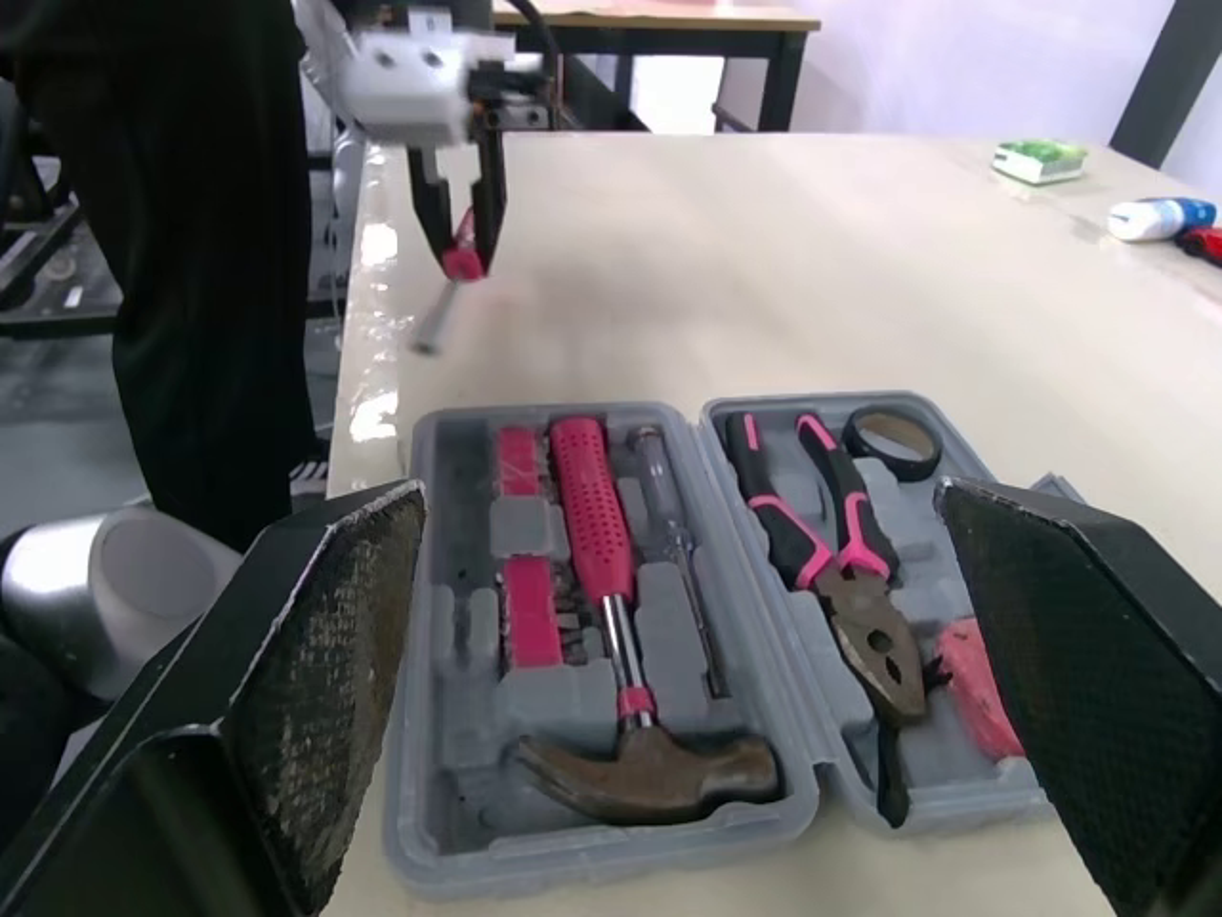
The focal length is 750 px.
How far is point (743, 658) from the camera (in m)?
0.25
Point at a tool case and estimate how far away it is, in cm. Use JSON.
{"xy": [472, 830], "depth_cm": 20.4}
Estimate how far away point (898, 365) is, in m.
0.41
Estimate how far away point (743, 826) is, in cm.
20.4
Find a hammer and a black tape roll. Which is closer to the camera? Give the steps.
Hammer: pixel (655, 782), depth: about 21.2 cm
Black tape roll: pixel (875, 425), depth: about 34.6 cm
Compare the depths: 21.2 < 34.6
Closer: hammer
